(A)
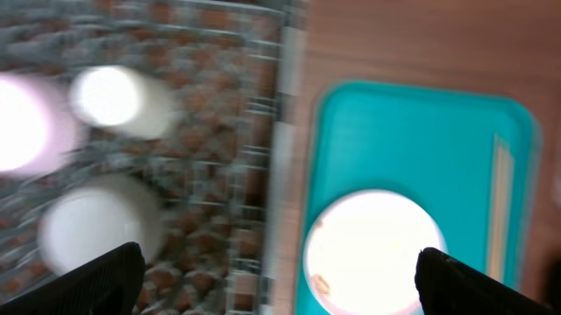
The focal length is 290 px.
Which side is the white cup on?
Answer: Left.
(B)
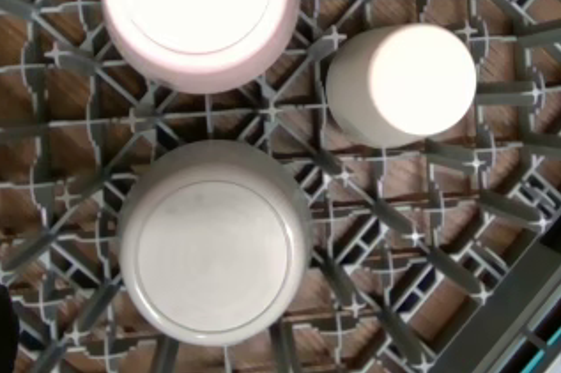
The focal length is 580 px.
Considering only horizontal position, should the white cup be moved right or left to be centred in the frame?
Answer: Left.
